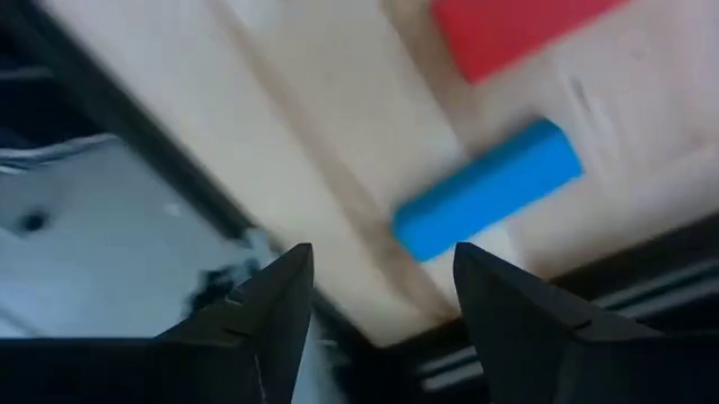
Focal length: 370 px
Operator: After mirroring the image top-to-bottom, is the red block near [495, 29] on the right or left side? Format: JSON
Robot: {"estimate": "right"}
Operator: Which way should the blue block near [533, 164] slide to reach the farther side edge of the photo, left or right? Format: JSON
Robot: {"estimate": "left"}
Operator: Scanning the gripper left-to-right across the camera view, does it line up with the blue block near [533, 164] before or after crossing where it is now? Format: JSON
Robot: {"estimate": "after"}
